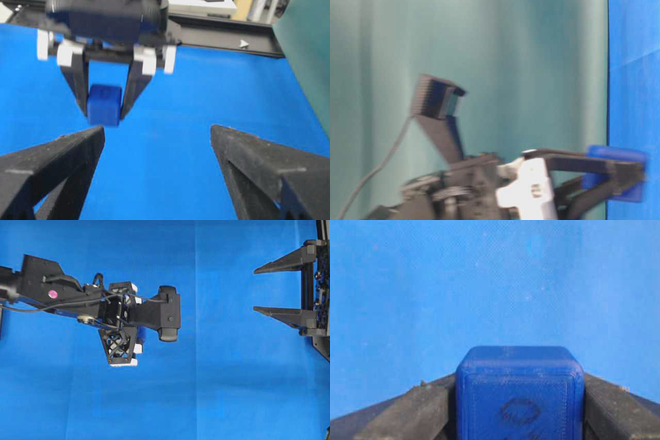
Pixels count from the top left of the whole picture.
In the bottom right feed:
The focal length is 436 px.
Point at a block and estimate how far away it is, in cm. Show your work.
Location: (519, 417)
Endpoints: (457, 416), (582, 416)
Span in pixels = 582 - 457 = 125 px
Physical span ≈ 3.7 cm
Distance from the camera = focal length × physical span / span in pixels = 436 × 3.7 / 125 = 12.9 cm
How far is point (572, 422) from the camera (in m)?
0.128
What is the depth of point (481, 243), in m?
0.242
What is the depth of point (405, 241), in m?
0.241
